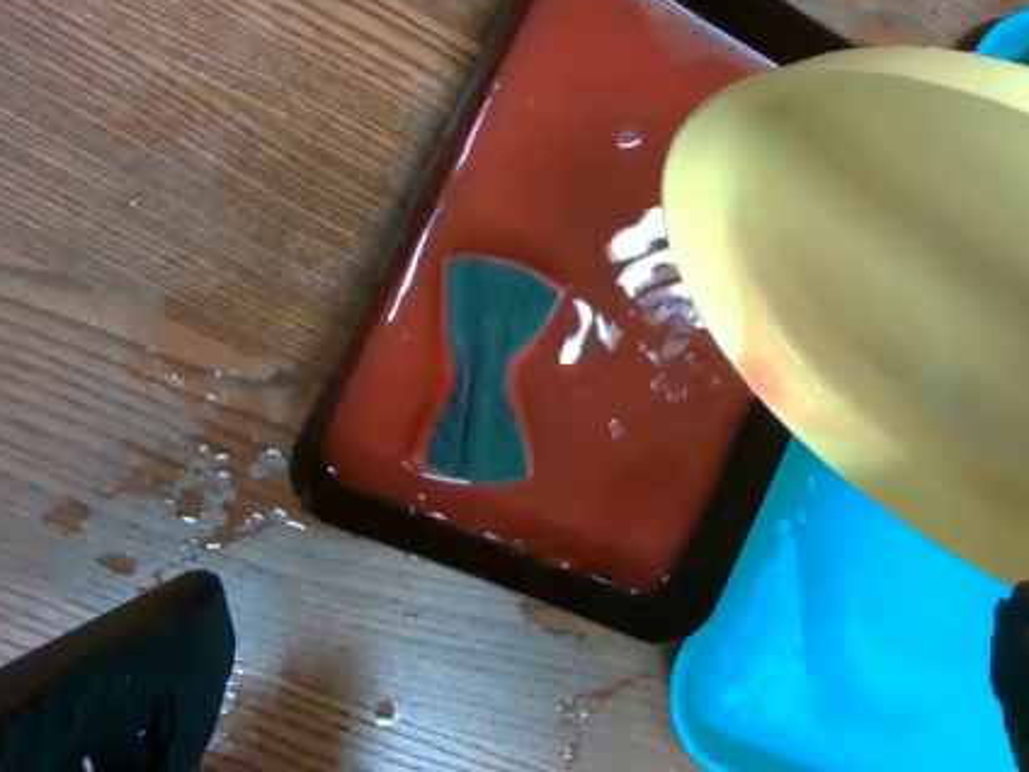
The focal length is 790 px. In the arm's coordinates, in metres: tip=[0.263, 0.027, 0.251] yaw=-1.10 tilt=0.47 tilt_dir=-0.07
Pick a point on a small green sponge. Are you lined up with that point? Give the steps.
Small green sponge: pixel (501, 297)
Where the gripper would land: (462, 383)
Offset right in the picture ≈ 0.017 m
Offset up in the picture ≈ 0.037 m
Picture right, in the arm's axes = (cos(yaw), sin(yaw)) = (cos(-1.10), sin(-1.10)) = (0.454, -0.891)
Picture up, in the arm's axes = (-sin(yaw), cos(yaw)) = (0.891, 0.454)
Move = offset right * picture right + offset up * picture up = 0.017 * (0.454, -0.891) + 0.037 * (0.891, 0.454) = (0.041, 0.002) m
Goal = tip + move = (0.263, 0.027) + (0.041, 0.002) = (0.304, 0.029) m
Distance to move = sqrt(0.041^2 + 0.002^2) = 0.041 m
Lined up (within 0.02 m)? 0.041 >= 0.02, so no
